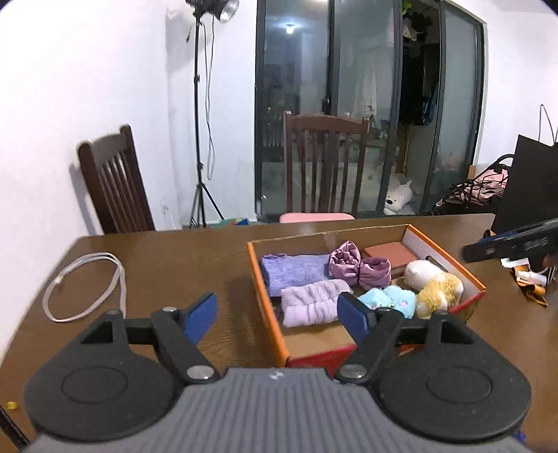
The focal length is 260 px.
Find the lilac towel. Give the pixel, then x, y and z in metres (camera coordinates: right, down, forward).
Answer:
(311, 304), at (0.046, 0.095, 0.346)

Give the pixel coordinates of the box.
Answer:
(270, 325)

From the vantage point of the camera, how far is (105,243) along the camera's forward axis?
52.1 centimetres

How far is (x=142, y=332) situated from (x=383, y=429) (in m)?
0.09

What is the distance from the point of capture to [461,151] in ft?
7.04

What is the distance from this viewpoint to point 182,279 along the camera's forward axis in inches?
17.08

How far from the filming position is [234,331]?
34.2 centimetres

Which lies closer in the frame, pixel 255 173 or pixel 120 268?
pixel 120 268

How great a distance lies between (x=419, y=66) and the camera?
229.1 centimetres

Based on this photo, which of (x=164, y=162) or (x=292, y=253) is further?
(x=164, y=162)

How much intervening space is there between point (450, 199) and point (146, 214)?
7.756 ft

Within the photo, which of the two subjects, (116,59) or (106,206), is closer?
(106,206)

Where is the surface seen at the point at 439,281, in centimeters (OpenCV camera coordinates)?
(25.4, 7.4, 34.9)

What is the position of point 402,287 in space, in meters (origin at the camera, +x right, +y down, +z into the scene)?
(0.220, 0.094, 0.419)

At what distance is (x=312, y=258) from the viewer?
1.445ft

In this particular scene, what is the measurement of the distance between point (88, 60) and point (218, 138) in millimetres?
1223

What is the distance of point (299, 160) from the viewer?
123.8 centimetres

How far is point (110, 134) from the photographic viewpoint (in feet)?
2.41

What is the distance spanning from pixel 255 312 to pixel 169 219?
140.3 cm
